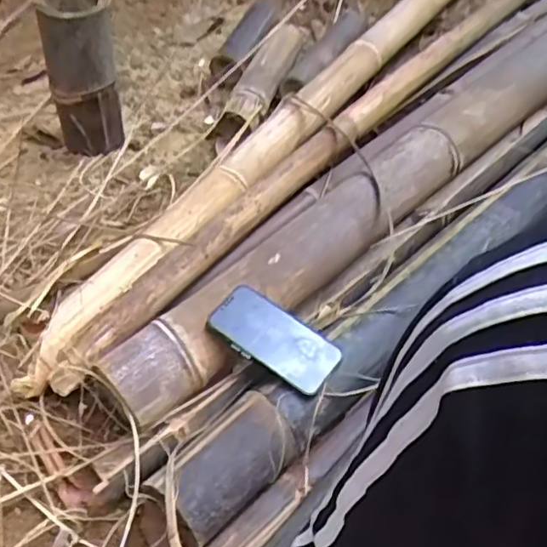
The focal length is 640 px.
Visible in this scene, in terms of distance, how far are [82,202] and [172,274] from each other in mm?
282

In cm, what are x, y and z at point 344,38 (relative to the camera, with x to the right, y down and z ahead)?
(12.8, -42.1, 121.6)

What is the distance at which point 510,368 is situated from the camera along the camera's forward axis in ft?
0.645

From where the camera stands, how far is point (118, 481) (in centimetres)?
62.7

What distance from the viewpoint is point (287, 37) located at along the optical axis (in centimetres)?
115.0

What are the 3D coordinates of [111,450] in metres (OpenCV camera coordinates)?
(-0.179, 0.195, 0.684)

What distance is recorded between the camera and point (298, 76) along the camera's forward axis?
1101mm

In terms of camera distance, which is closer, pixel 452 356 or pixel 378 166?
pixel 452 356

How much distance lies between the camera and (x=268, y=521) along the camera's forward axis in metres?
0.638

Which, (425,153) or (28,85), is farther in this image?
(28,85)

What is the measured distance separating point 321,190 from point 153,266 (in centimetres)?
27.7

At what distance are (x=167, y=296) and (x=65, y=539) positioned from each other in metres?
0.297

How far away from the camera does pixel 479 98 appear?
1.008 meters

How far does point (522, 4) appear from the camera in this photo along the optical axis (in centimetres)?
124.0

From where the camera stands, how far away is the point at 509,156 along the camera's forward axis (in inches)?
37.97

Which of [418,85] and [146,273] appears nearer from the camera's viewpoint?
[146,273]

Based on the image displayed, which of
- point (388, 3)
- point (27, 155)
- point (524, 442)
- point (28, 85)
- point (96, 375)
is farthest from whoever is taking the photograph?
point (388, 3)

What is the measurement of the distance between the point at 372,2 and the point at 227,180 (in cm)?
67.3

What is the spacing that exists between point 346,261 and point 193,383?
26.5 cm

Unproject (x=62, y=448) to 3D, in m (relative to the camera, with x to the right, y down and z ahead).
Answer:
(-0.234, 0.194, 0.689)

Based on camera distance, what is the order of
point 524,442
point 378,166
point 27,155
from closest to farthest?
point 524,442 < point 378,166 < point 27,155

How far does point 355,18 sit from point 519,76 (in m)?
0.389

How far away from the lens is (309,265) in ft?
2.582
